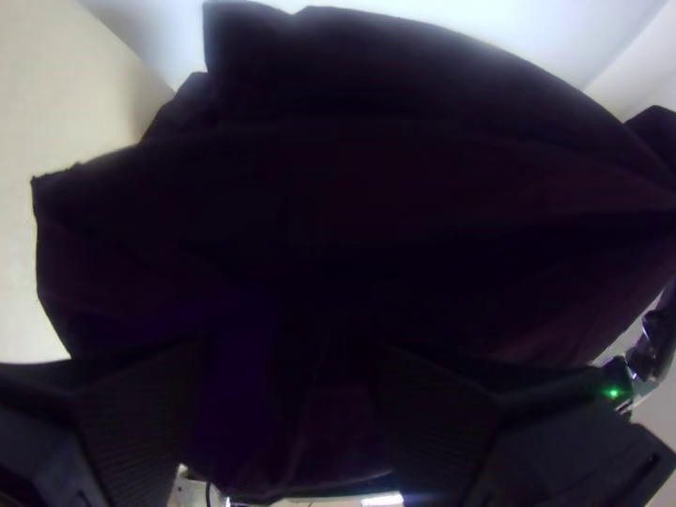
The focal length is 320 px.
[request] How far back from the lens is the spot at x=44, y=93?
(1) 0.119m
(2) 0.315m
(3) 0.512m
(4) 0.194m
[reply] (4)
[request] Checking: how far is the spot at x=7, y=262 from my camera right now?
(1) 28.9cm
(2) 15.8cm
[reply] (2)
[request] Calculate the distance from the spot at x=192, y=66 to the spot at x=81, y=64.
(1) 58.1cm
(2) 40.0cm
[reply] (2)
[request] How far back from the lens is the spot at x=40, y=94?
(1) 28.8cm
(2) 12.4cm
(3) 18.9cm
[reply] (3)
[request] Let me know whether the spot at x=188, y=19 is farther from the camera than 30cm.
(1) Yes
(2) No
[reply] (1)
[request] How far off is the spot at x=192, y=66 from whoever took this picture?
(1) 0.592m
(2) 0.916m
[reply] (1)
